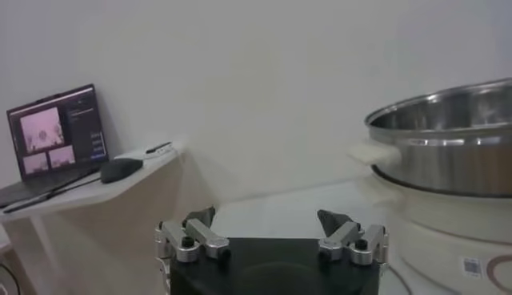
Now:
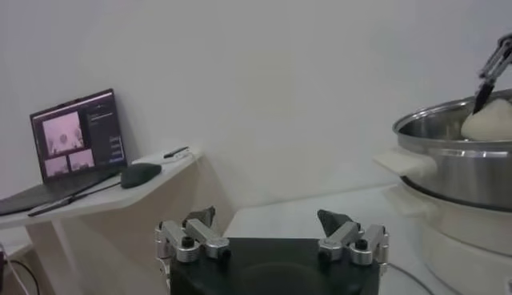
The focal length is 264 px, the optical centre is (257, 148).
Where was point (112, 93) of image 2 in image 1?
[93, 88]
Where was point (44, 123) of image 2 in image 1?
[22, 119]
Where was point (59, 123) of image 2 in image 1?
[38, 119]
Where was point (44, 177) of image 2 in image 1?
[22, 174]
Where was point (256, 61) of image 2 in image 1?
[237, 56]
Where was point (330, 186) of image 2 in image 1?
[311, 179]
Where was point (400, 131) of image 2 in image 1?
[371, 123]
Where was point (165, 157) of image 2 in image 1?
[147, 152]
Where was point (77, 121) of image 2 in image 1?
[56, 117]
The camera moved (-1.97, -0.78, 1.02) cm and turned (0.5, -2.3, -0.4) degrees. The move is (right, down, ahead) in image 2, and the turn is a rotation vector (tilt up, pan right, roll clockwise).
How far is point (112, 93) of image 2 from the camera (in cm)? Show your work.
In image 1: (93, 88)
Lens distortion: small
Without the rotation = (93, 88) rotated by (-0.5, 2.3, 0.4) degrees = (108, 91)
Shift in x = 108 - 112 = -4 px, too small to triangulate
Depth: about 81.9 cm
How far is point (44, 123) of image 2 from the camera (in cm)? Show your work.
In image 1: (22, 119)
Lens distortion: small
Without the rotation = (22, 119) rotated by (-0.5, 2.3, 0.4) degrees = (41, 121)
Shift in x = 41 - 44 = -3 px, too small to triangulate
Depth: about 89.8 cm
